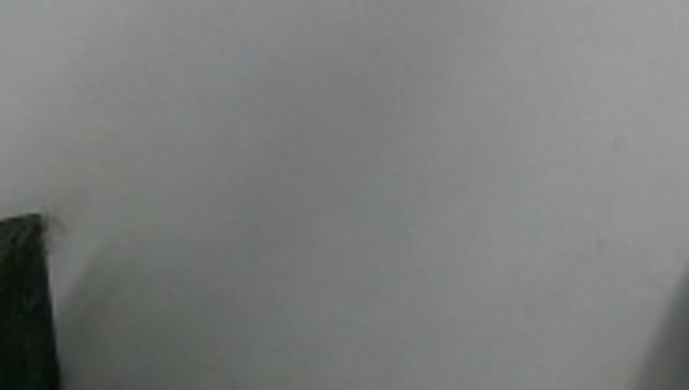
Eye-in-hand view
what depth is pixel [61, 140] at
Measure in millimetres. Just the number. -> 106
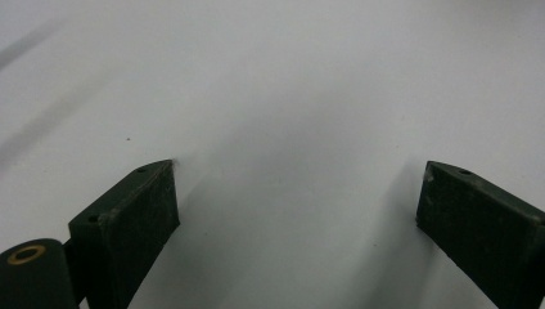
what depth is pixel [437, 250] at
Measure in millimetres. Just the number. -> 95
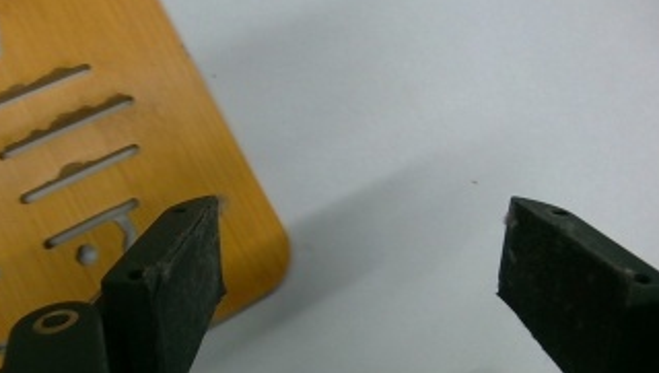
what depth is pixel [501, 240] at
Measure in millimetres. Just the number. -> 162
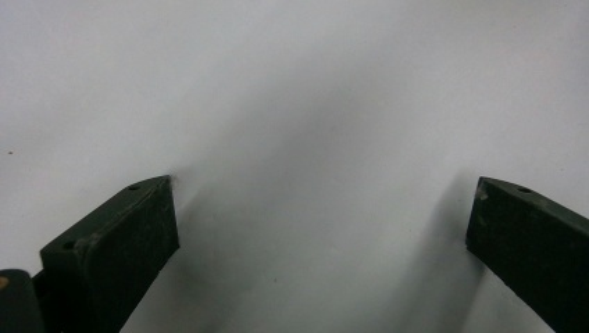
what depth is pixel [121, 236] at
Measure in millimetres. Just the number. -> 61
